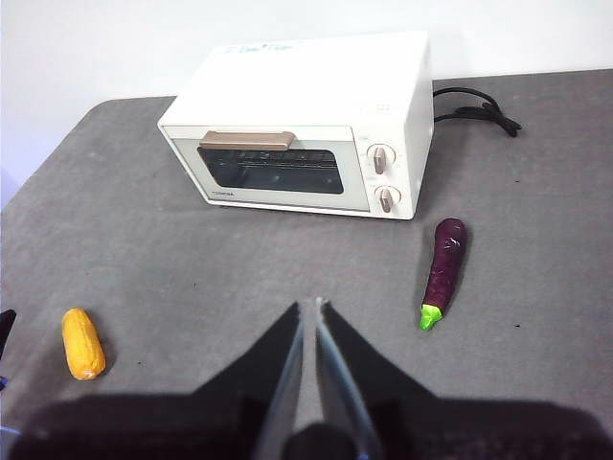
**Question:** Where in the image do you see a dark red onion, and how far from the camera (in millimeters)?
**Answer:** not visible

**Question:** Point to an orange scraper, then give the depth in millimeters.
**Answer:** no orange scraper in this image

